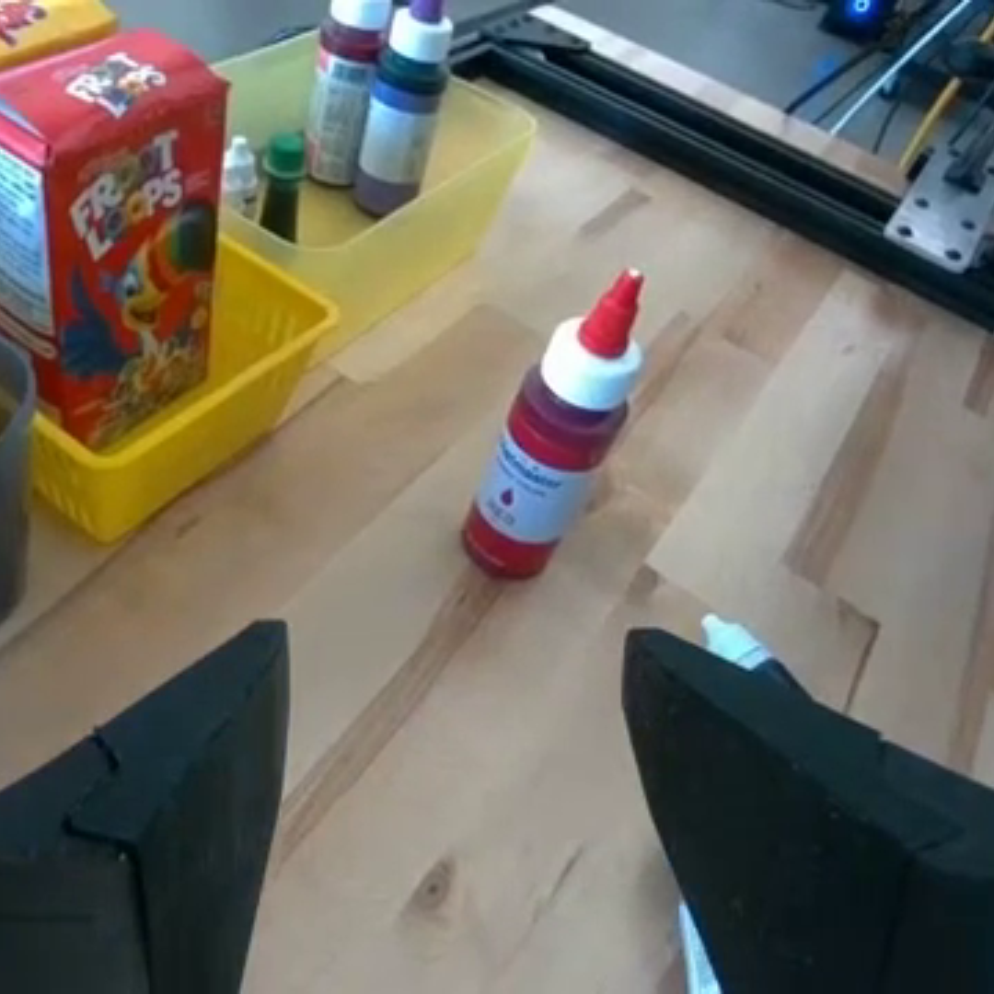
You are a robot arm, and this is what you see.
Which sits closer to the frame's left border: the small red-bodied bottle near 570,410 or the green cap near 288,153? the green cap
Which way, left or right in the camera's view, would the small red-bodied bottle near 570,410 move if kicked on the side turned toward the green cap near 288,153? right
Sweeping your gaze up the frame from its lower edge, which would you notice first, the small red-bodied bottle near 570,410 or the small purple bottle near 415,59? the small red-bodied bottle
